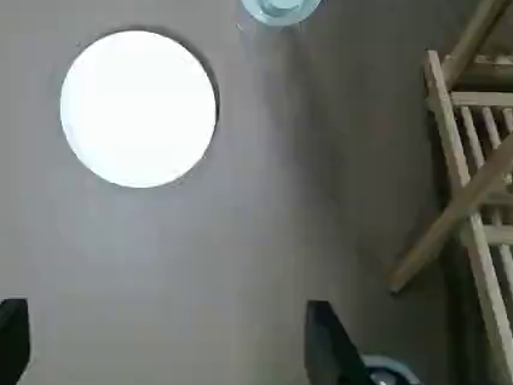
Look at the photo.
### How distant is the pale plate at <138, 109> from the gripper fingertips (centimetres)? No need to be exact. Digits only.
43

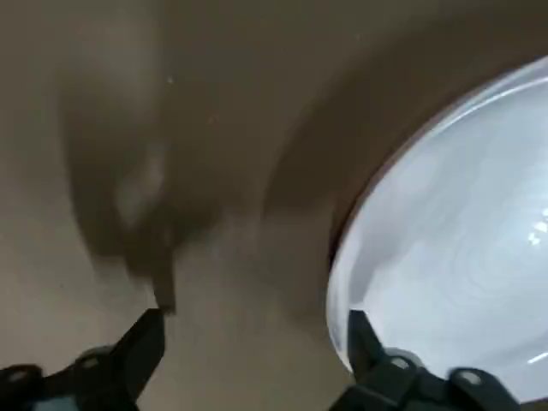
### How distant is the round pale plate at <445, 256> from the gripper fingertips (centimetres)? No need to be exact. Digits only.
9

